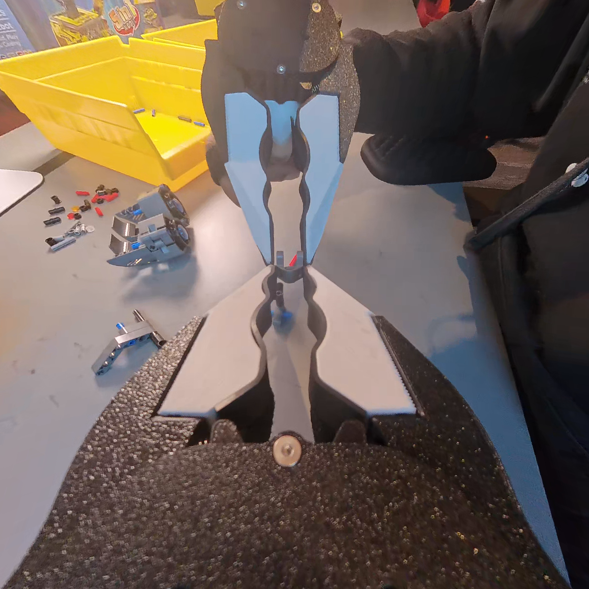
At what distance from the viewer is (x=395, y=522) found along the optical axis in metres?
0.043

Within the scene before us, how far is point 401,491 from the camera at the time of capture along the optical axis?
4.6 cm

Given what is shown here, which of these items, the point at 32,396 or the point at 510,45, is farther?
the point at 510,45

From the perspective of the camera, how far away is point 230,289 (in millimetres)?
241

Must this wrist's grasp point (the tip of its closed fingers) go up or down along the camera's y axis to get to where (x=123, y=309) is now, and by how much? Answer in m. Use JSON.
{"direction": "down", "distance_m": 0.028}

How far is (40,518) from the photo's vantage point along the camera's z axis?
14.3 centimetres

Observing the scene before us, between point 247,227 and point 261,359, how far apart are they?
24.2 centimetres

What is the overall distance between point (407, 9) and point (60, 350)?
1.377 m

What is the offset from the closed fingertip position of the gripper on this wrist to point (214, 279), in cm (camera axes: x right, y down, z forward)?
(-8.0, -0.1, 9.5)

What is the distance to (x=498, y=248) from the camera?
21.7 centimetres

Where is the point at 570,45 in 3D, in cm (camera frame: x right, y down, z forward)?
(24.4, -22.0, 21.9)

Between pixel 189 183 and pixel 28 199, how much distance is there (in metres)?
0.204

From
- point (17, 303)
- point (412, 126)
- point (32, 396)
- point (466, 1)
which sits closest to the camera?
point (32, 396)

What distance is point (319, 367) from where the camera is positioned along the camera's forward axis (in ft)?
0.248

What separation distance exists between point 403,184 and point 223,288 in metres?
0.284

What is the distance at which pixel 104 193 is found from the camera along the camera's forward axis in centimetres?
32.6

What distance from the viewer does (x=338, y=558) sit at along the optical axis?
39mm

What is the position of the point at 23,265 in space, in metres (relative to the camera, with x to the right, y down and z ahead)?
(-0.283, -0.030, 0.258)

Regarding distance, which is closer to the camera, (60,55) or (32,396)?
(32,396)

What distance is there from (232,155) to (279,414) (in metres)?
0.172

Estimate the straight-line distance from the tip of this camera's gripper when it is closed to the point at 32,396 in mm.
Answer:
216

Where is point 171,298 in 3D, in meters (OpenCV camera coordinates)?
(-0.116, 0.003, 0.235)

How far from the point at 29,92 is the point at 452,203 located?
0.547m

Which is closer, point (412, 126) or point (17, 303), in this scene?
point (17, 303)

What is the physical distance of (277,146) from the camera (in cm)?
18.6

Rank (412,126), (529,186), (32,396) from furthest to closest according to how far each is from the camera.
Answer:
(412,126)
(529,186)
(32,396)

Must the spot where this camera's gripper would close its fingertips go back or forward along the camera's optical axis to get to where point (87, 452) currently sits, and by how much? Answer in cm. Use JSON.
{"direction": "back", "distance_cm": 9.5}
